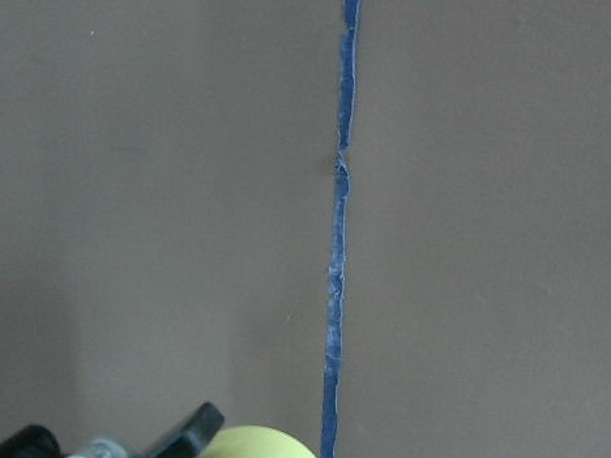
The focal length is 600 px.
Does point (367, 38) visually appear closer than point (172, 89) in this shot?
Yes

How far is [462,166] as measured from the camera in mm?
295

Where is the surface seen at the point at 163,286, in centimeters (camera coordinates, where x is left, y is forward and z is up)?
(9.0, 38.4, -3.7)

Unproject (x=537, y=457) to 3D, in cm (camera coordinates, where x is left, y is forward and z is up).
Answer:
(-12.1, 30.9, -11.9)

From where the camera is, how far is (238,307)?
1.197ft

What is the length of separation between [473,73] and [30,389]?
1.267ft

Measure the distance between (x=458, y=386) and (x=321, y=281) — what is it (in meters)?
0.09

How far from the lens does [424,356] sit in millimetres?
323

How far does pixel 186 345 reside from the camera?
0.39 m

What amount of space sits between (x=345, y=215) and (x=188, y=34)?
0.439ft

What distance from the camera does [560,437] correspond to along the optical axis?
0.30 m

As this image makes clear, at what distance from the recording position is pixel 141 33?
0.35m

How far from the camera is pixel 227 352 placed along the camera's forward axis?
0.38 m

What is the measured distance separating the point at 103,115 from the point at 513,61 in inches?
9.45

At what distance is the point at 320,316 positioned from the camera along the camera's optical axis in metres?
0.34

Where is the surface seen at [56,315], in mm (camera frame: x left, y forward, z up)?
(176, 428, -61)

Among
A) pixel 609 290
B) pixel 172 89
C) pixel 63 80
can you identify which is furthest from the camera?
pixel 63 80

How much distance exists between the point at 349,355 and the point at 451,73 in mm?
161

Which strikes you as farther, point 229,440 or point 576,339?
point 576,339

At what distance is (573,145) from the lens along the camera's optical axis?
27.3 centimetres

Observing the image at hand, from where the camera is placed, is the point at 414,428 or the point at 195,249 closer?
the point at 414,428

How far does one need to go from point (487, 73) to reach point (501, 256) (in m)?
0.09

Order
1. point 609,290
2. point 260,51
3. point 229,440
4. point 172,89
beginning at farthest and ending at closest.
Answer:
point 172,89 → point 260,51 → point 609,290 → point 229,440
